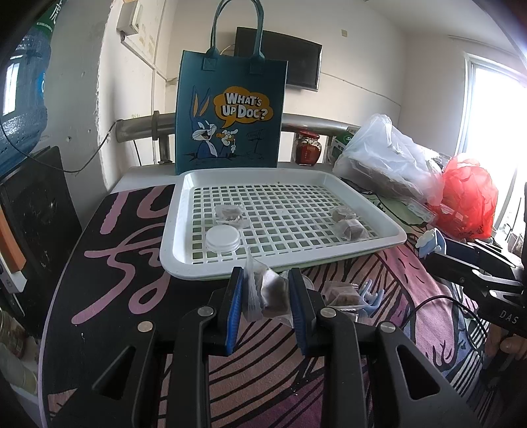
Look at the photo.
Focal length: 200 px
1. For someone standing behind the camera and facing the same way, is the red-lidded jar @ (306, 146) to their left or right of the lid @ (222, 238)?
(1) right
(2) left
(1) right
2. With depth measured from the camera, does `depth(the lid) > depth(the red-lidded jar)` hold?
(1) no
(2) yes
(1) no
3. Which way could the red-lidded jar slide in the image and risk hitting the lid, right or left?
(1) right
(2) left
(2) left
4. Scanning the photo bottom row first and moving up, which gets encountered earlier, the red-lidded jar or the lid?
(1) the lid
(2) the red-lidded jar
(1) the lid
